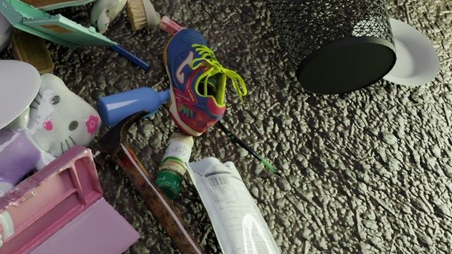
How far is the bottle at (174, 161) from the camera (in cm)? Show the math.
Edge pixels: (182, 133), (165, 194)
Actual size ≈ 9.7 cm
Size in pixels = √((182 - 165)² + (194 - 133)²) = 63 px
Focal length ≈ 670 px
Distance from the camera = focal length × actual size / size in pixels = 670 × 9.7 / 63 = 103.2 cm
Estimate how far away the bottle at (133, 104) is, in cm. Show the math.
Edge pixels: (99, 114), (169, 94)
Actual size ≈ 11.7 cm
Size in pixels = √((169 - 99)² + (114 - 94)²) = 73 px
Distance from the camera = focal length × actual size / size in pixels = 670 × 11.7 / 73 = 107.4 cm
